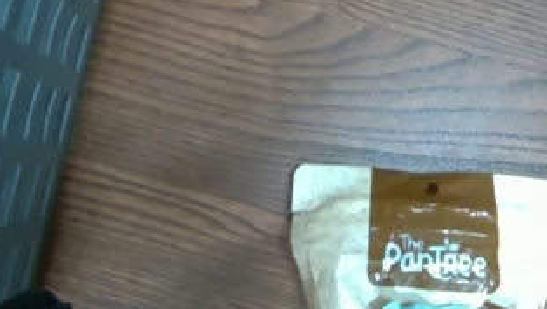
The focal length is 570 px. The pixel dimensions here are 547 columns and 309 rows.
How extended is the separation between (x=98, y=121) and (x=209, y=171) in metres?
0.071

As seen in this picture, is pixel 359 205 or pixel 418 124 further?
pixel 418 124

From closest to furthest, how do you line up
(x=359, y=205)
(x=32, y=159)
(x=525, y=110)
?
(x=32, y=159) → (x=359, y=205) → (x=525, y=110)

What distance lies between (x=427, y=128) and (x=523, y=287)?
0.103m

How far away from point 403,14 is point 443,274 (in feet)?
0.509

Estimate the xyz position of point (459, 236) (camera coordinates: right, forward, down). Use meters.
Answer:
(0.098, 0.293, 0.043)

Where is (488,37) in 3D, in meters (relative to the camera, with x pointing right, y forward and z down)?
(0.132, 0.331, -0.071)

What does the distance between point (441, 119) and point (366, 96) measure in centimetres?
4.7

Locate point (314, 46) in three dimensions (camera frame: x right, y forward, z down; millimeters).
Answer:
(25, 338, -65)

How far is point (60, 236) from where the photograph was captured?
34.0 cm

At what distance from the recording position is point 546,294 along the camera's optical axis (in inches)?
11.75

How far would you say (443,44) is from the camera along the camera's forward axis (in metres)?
0.333

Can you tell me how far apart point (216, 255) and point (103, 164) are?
3.31 inches

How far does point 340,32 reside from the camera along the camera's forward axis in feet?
1.107

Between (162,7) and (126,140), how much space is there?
82 millimetres

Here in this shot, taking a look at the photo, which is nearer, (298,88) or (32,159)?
(32,159)

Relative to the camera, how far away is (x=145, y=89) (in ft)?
1.123

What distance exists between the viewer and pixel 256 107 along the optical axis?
0.338 meters

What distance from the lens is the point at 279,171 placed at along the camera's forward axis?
1.099 ft

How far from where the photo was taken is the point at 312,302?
12.14 inches

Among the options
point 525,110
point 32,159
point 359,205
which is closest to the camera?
point 32,159

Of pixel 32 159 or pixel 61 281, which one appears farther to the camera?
pixel 61 281

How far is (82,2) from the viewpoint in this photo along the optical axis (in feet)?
0.912
